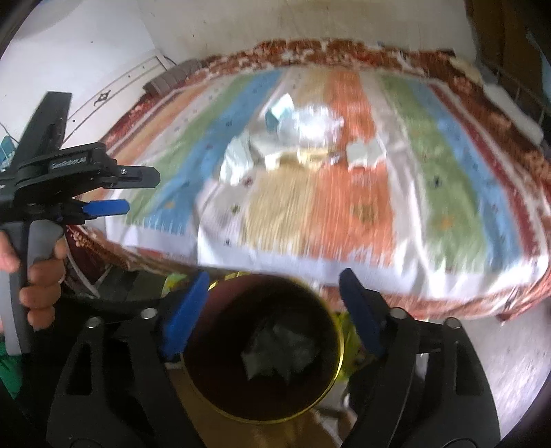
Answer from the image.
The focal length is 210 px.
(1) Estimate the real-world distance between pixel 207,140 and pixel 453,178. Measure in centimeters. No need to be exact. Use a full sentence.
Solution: A straight line from pixel 207,140 to pixel 453,178 would be 56 cm long.
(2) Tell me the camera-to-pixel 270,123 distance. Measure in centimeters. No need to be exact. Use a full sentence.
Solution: The depth of pixel 270,123 is 41 cm.
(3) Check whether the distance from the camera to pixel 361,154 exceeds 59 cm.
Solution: No.
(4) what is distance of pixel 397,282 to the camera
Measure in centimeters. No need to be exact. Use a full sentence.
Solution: Measured from the camera, pixel 397,282 is 25 cm away.
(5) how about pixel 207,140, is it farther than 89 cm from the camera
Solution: No.
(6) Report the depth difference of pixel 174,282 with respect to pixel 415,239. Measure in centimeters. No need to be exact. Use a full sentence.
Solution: The depth of pixel 174,282 exceeds that of pixel 415,239 by 37 cm.
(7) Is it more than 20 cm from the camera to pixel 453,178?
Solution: Yes.
